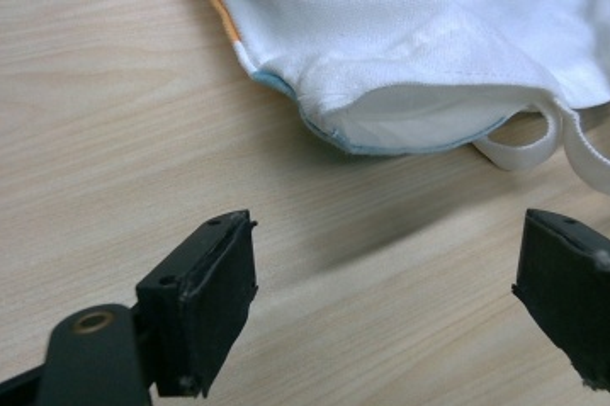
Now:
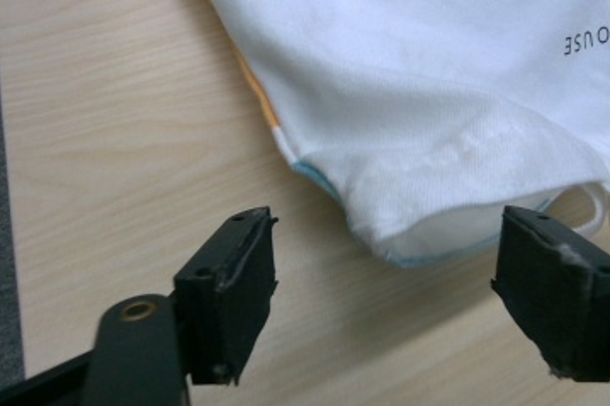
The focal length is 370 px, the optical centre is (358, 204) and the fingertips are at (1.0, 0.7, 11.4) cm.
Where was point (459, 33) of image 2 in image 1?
out of view
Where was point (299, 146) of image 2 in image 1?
[259, 57]
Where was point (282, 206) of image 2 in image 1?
[249, 129]
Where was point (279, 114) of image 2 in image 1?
[240, 29]
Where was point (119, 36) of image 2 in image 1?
out of view
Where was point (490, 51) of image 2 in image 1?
out of view
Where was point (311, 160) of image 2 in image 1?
[269, 66]
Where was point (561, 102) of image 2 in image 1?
[524, 38]
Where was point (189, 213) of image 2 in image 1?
[152, 134]
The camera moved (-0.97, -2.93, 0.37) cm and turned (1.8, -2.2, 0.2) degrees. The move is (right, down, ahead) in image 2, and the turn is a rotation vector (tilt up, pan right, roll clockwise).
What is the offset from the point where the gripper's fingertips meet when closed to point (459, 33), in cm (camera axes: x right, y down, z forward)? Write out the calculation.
Match in image 1: out of view, so can't triangulate
Depth by eye ≈ 17.5 cm
Right of the camera = (x - centre x) × depth / focal length = (459 - 358) × 17.5 / 370 = 4.8 cm
Down from the camera = (y - centre y) × depth / focal length = (33 - 204) × 17.5 / 370 = -8.1 cm
From the fingertips = (right, down, depth) - fingertips = (4.8, -8.1, 17.5) - (1.0, 0.7, 11.4) = (3.8, -8.8, 6.1) cm
Between the fingers? no
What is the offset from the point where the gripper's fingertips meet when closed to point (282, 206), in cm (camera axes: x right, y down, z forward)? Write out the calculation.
Match in image 1: (249, 129)
Lens distortion: small
Without the rotation = (249, 129) rotated by (-1.8, 2.2, -0.2) degrees = (265, 142)
Shift in y = 142 - 206 = -64 px
Pixels from centre = 142 - 204 = -62 px
Depth = (focal length × move down - pixels from centre × move ahead) / shift = (370 × (-2.93) - (-62) × 0.37) / (-64) = (-1084.1 - (-22.94)) / (-64) = -1061.16 / (-64) = 16.6 cm
Right of the camera = (x - centre x) × depth / focal length = (282 - 358) × 16.6 / 370 = -3.4 cm
Down from the camera = (y - centre y) × depth / focal length = (206 - 204) × 16.6 / 370 = 0.1 cm
From the fingertips = (right, down, depth) - fingertips = (-3.4, 0.1, 16.6) - (1.0, 0.7, 11.4) = (-4.4, -0.6, 5.2) cm
Between the fingers? no
